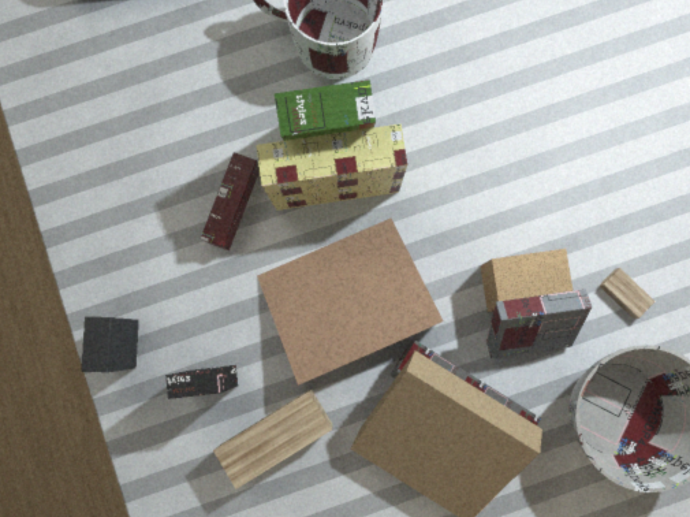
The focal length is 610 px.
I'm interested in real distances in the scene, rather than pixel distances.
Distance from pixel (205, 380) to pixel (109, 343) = 95 mm
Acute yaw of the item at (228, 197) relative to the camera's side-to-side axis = 70 degrees
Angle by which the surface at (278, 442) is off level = 0 degrees
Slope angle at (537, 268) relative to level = 0 degrees
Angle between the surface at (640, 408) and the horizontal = 0 degrees
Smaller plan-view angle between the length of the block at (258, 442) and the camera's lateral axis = 31 degrees
